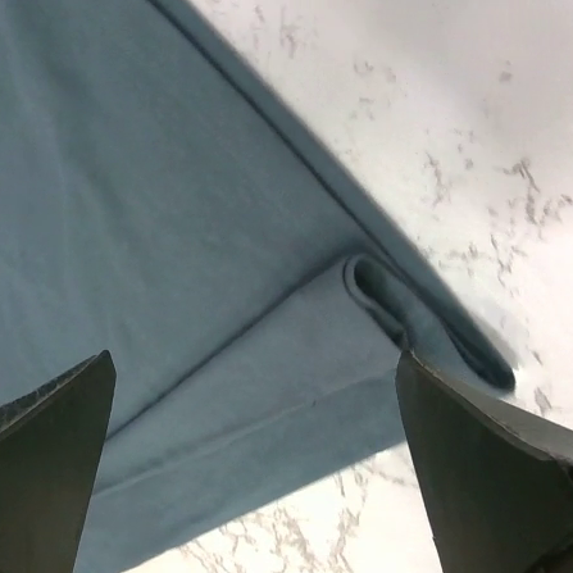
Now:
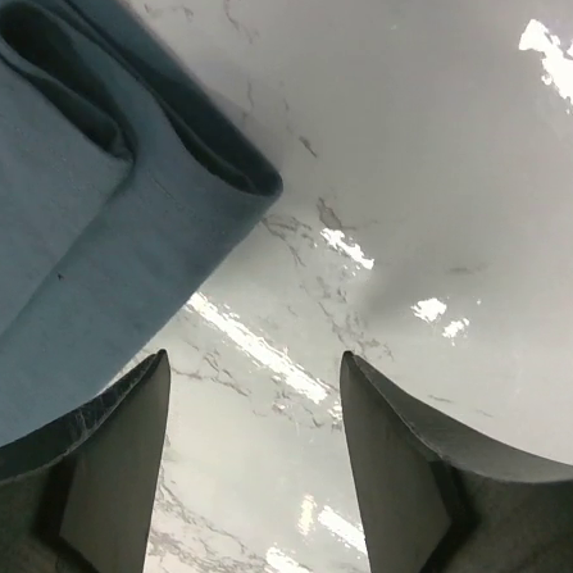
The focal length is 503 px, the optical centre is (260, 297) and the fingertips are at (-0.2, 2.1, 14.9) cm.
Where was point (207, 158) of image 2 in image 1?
[465, 356]
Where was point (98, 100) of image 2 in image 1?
[395, 314]
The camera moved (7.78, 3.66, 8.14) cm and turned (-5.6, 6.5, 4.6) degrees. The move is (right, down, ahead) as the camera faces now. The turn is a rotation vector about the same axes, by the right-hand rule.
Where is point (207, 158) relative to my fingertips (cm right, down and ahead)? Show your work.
Same point in image 1: (465, 356)
Lens distortion: small
Without the rotation = (465, 356) rotated by (5.6, -6.5, -4.6) degrees = (402, 292)
Parallax in x = 402 - 207 = 195 px
Pixels from centre = 402 - 260 = 142 px
Depth = (focal length × move right - pixels from centre × move ahead) / parallax = (503 × 7.78 - 142 × 8.14) / 195 = (3913.34 - 1155.88) / 195 = 2757.46 / 195 = 14.1 cm
Right of the camera = (x - centre x) × depth / focal length = (207 - 260) × 14.1 / 503 = -1.5 cm
Down from the camera = (y - centre y) × depth / focal length = (158 - 297) × 14.1 / 503 = -3.9 cm
From the fingertips = (right, down, depth) - fingertips = (-1.5, -3.9, 14.1) - (-0.2, 2.1, 14.9) = (-1.3, -6.0, -0.8) cm
Between the fingers? no
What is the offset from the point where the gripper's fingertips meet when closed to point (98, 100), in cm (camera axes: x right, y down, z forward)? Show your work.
Same point in image 1: (395, 314)
Lens distortion: small
Without the rotation = (395, 314) rotated by (5.6, -6.5, -4.6) degrees = (335, 257)
Parallax in x = 335 - 98 = 237 px
Pixels from centre = 335 - 260 = 75 px
Depth = (focal length × move right - pixels from centre × move ahead) / parallax = (503 × 7.78 - 75 × 8.14) / 237 = (3913.34 - 610.5) / 237 = 3302.84 / 237 = 13.9 cm
Right of the camera = (x - centre x) × depth / focal length = (98 - 260) × 13.9 / 503 = -4.5 cm
Down from the camera = (y - centre y) × depth / focal length = (100 - 297) × 13.9 / 503 = -5.4 cm
From the fingertips = (right, down, depth) - fingertips = (-4.5, -5.4, 13.9) - (-0.2, 2.1, 14.9) = (-4.3, -7.5, -1.0) cm
Between the fingers? no
